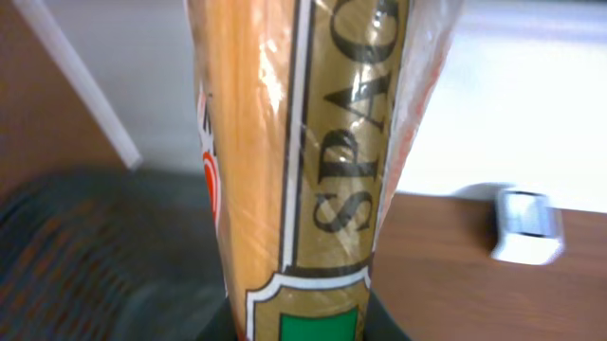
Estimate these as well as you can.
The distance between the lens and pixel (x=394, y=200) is 66.6cm.
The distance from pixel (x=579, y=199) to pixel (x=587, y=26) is 41.3cm.
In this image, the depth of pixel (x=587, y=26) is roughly 39.0cm.
